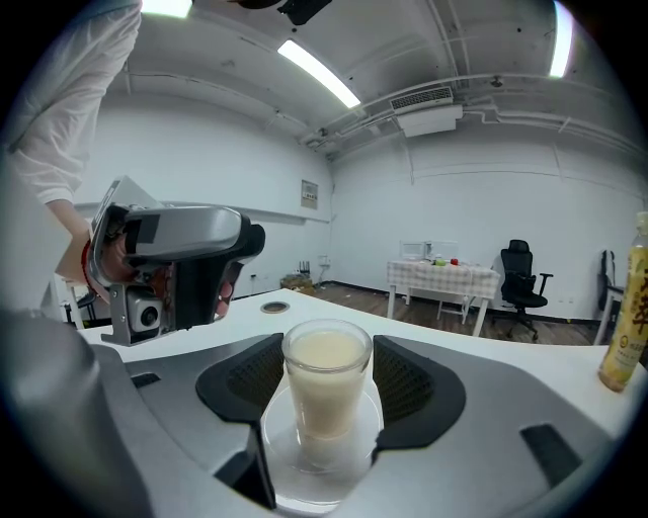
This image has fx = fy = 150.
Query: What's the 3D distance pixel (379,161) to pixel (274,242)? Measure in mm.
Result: Approx. 2540 millimeters
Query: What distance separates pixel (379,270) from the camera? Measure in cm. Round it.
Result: Approx. 288 centimeters
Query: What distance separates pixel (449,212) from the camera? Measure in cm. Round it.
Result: Approx. 196 centimeters
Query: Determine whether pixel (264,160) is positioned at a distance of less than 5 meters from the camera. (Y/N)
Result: Y
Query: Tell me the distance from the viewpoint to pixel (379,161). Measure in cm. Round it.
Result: Approx. 263 centimeters
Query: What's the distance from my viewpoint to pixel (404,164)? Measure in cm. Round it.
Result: Approx. 232 centimeters
